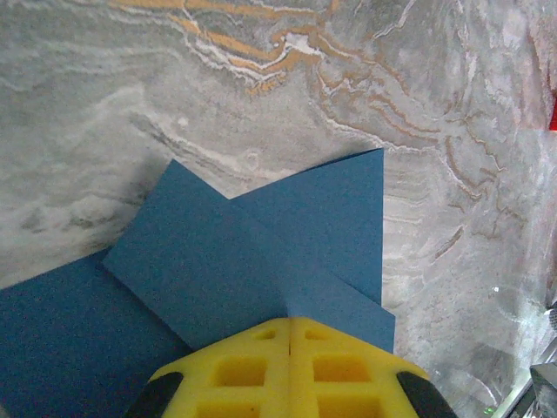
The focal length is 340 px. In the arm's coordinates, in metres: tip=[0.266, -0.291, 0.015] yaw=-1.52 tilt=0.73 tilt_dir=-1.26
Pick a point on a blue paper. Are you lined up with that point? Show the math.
Blue paper: pixel (83, 344)
Where the gripper would land if lowered vertically: (284, 335)
Error right in the image ≈ -0.047 m
Error up in the image ≈ 0.020 m (as if seen from straight overhead; perspective puts the point's pixel below the landing spot)
Image right, in the arm's axes = (cos(yaw), sin(yaw)) = (cos(-1.52), sin(-1.52)) = (0.051, -0.999)
Image up, in the arm's axes = (-sin(yaw), cos(yaw)) = (0.999, 0.051)
Move = error right × image right + error up × image up = -0.047 × (0.051, -0.999) + 0.020 × (0.999, 0.051) = (0.018, 0.048) m
New position = tip + move = (0.266, -0.291) + (0.018, 0.048) = (0.284, -0.243) m
Length of the move = √(0.018² + 0.048²) = 0.051 m
Lined up (within 0.02 m)? 0.051 ≥ 0.02, so no
